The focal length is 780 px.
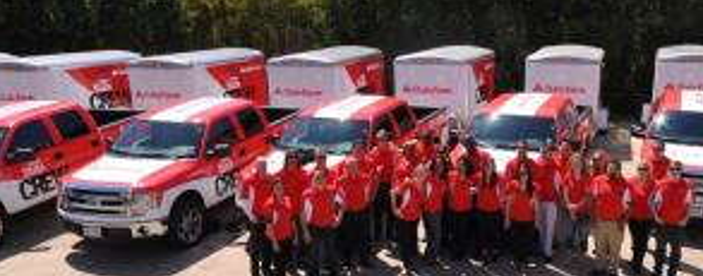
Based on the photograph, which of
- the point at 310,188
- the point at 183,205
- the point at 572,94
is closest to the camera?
the point at 310,188

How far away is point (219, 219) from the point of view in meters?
12.2

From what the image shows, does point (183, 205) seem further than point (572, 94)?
No

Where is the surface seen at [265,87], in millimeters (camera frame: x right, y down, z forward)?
(-2132, -1296, 20319)

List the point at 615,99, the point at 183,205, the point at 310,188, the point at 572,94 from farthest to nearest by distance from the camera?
the point at 615,99 → the point at 572,94 → the point at 183,205 → the point at 310,188

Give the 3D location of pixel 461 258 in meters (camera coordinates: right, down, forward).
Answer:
(1.42, 1.52, 9.98)

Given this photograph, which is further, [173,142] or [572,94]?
[572,94]

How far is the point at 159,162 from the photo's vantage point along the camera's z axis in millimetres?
11199

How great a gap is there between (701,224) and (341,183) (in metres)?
5.43

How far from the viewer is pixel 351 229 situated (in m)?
9.60

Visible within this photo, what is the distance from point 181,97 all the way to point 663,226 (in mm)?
11443

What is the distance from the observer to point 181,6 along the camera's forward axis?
85.4ft

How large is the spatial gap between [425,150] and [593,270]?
2.57 meters

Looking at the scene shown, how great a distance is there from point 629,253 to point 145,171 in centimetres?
648

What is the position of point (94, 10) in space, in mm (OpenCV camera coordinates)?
(-7686, -3897, 24845)

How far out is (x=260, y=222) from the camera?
9.02 m

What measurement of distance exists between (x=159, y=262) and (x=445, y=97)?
8.02 metres

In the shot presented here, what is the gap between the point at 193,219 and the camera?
11153 mm

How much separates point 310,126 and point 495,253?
3720 mm

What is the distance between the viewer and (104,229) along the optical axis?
10.4 m

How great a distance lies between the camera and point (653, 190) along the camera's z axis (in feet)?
28.4

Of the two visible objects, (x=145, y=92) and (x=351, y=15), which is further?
(x=351, y=15)

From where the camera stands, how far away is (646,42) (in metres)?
22.2
